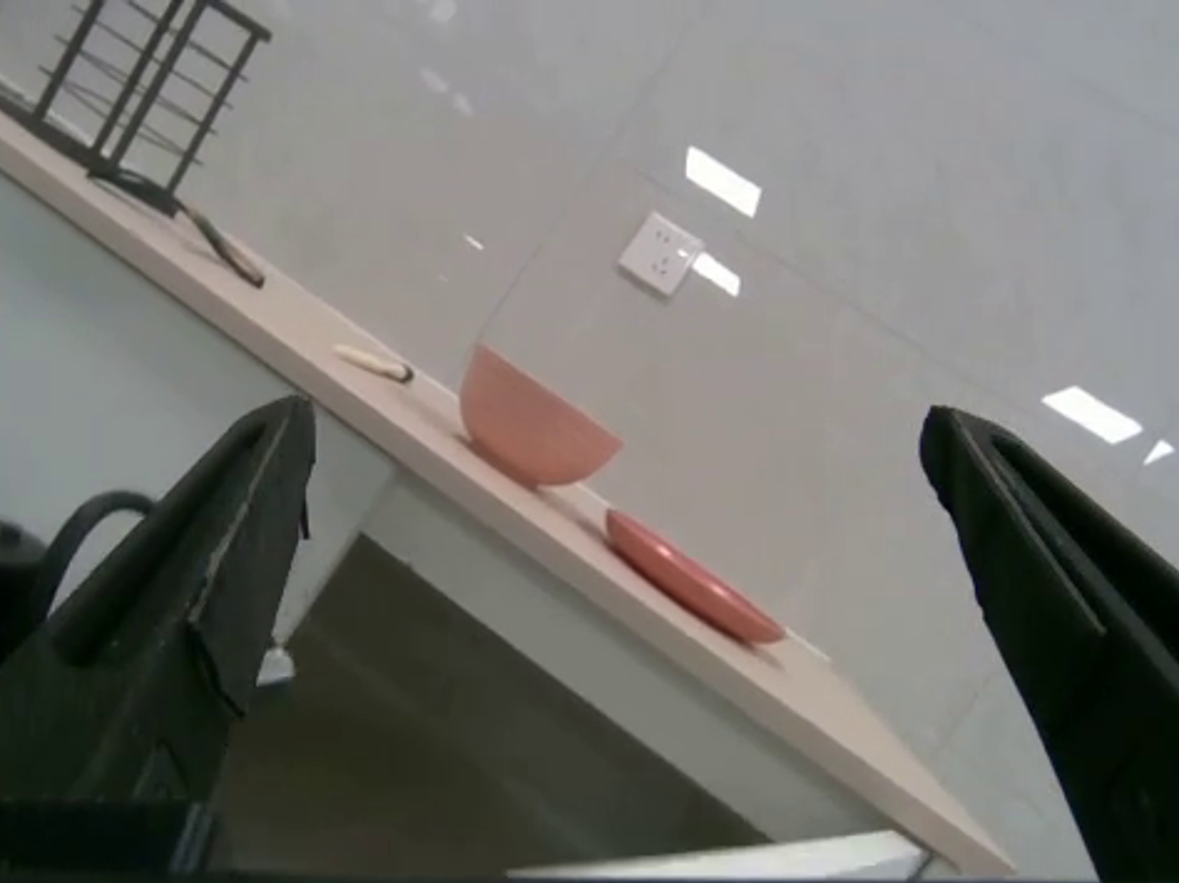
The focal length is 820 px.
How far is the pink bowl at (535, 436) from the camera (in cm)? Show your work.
Physical size ≈ 12.0 cm
Endpoints: (464, 389), (590, 474)
Size in the image = √((590 - 464)² + (474 - 389)²) = 152 px
Distance = focal length × physical size / size in the image = 820 × 12.0 / 152 = 64.7 cm
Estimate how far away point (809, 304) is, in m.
1.04
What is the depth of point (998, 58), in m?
1.02
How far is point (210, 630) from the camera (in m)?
0.09
